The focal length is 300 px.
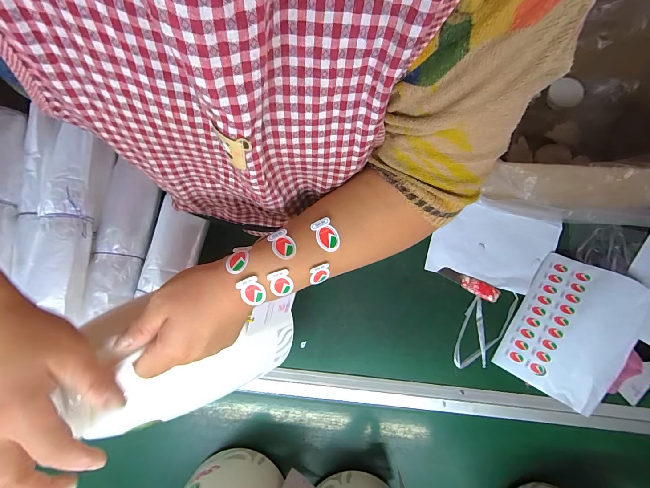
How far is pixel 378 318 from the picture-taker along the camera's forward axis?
0.53m

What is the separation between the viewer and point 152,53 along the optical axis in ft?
0.58

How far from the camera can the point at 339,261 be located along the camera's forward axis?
26.8 centimetres

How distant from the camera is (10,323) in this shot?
20.8 cm

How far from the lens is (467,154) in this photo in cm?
22.9

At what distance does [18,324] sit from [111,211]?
339mm

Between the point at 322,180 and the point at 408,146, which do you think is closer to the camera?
the point at 408,146

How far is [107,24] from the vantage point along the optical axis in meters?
0.16

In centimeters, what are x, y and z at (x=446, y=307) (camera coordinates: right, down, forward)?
(21.9, 11.5, 53.8)

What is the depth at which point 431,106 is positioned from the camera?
0.661 ft

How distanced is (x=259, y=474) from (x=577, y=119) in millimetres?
1184

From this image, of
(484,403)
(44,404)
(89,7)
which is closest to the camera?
(89,7)

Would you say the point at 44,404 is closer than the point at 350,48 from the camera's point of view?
No

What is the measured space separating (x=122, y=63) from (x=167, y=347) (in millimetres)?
194

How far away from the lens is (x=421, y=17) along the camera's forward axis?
5.85 inches

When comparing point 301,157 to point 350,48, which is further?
point 301,157

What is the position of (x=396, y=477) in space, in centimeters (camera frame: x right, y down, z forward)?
(11.5, 37.7, 48.1)

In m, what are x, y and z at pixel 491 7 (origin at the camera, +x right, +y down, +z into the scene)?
(0.083, -0.117, 0.148)

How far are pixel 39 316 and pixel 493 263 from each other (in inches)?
24.18

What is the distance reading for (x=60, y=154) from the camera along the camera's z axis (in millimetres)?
485

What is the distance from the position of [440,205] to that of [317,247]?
0.12 meters

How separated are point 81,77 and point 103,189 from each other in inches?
14.88

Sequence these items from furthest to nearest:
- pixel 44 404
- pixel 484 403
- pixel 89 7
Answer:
pixel 484 403 > pixel 44 404 > pixel 89 7
